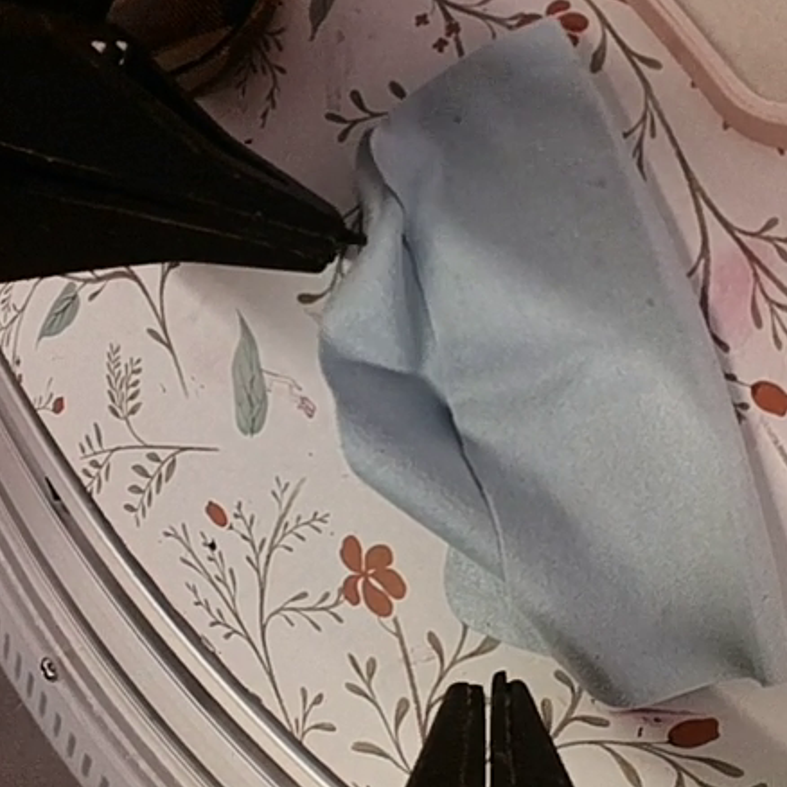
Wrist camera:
[request] Width of the pale blue cloth located at column 520, row 363 please. In cm, please. Answer in JSON.
[reply] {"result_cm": 7.1}
